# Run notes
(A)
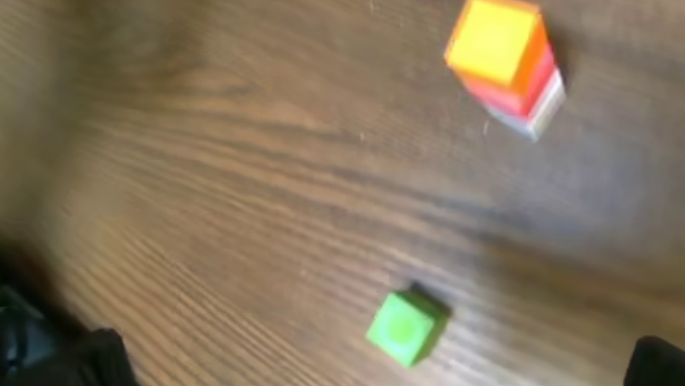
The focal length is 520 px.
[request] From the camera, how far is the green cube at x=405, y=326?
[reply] around 23.4 cm
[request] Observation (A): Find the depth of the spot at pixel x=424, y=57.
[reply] around 27.4 cm
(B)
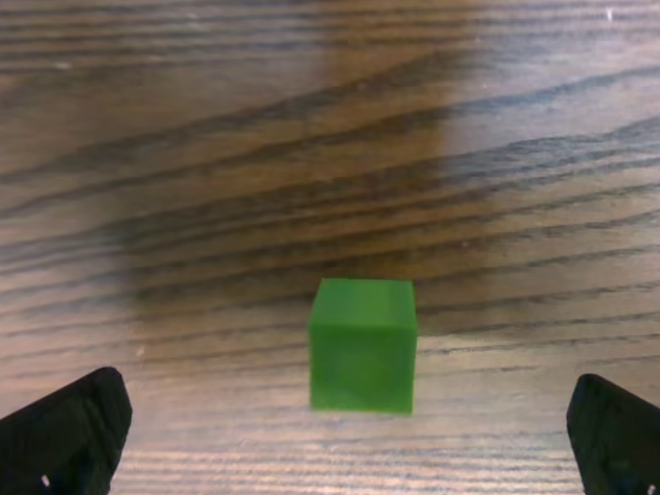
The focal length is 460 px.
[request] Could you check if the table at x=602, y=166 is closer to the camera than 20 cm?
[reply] yes
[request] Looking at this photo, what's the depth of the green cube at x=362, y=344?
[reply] around 10.7 cm
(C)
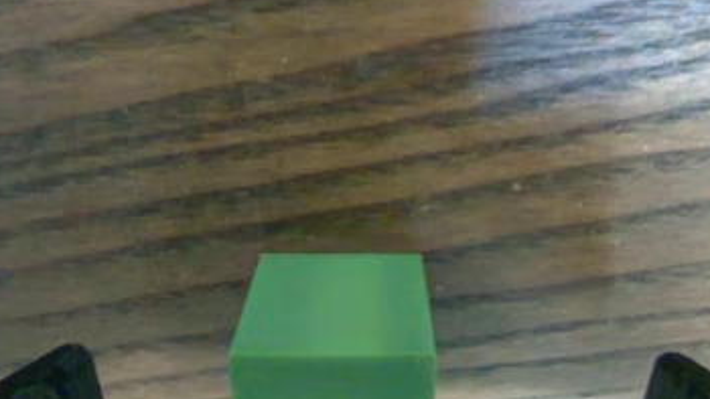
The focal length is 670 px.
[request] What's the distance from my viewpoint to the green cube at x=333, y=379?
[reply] around 8.2 cm
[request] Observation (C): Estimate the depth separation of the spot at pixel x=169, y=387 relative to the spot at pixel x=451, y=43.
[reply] around 2.3 cm
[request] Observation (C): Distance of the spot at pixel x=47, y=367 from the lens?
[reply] around 9.2 cm
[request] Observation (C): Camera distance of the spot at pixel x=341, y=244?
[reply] around 10.5 cm
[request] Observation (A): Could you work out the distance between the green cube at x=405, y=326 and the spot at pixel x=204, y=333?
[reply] around 14.4 cm
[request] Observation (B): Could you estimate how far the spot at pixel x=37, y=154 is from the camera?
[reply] around 13.0 cm
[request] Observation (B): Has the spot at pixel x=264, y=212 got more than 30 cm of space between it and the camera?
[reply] no
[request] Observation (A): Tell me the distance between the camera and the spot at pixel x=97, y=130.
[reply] around 38.5 cm
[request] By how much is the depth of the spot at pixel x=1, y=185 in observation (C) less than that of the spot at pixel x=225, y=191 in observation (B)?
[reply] 2.5 cm
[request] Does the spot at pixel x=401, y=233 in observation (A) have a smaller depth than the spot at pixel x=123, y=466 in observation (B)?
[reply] no
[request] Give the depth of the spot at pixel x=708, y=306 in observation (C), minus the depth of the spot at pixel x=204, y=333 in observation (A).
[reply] -21.1 cm
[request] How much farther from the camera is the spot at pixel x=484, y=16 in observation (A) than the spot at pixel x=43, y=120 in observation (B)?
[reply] 5.0 cm
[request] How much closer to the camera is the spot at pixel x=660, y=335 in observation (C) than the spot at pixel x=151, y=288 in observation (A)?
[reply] 23.3 cm
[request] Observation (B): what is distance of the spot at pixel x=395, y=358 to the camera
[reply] around 10.7 cm
